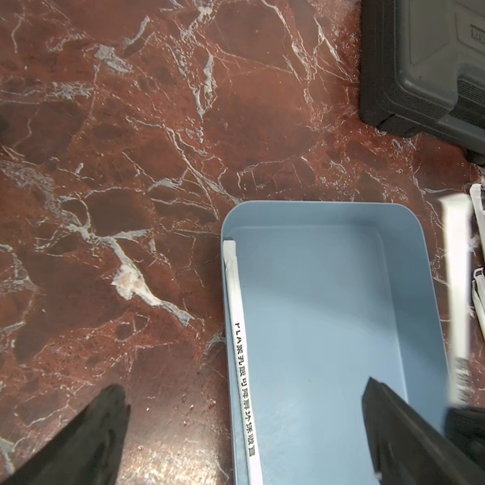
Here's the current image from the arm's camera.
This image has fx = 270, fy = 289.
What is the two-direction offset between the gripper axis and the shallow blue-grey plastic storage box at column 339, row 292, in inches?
The gripper should go 3.4 in right and 2.5 in down.

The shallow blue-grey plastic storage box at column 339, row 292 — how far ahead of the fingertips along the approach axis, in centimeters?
Approximately 14.1 cm.

